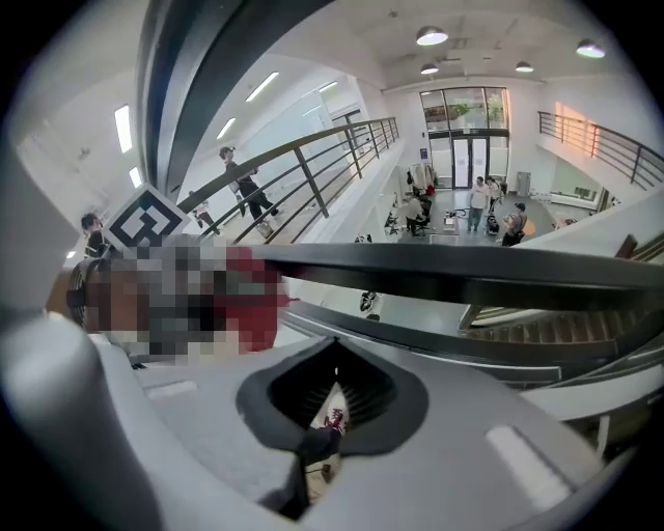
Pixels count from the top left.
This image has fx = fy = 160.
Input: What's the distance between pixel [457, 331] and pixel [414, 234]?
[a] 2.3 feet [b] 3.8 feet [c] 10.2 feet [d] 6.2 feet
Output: c
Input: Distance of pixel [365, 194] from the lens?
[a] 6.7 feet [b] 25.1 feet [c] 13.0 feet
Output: a
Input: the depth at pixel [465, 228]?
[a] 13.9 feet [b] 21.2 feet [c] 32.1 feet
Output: a
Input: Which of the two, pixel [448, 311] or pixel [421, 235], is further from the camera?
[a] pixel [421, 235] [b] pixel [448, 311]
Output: a
